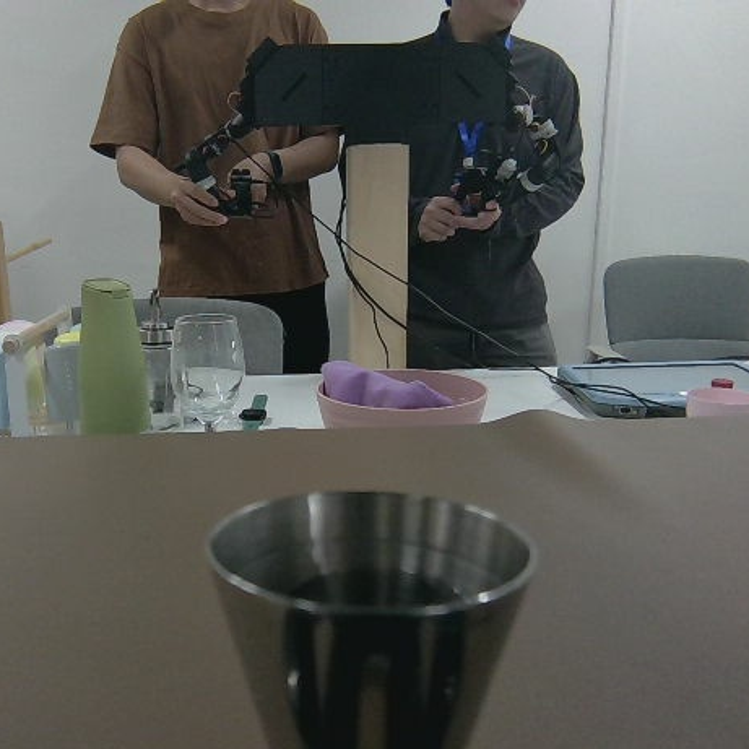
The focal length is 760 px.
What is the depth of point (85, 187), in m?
2.46
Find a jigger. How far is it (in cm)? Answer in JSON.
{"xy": [333, 649], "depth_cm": 17.2}
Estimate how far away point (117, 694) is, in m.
0.33
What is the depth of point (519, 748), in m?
0.29
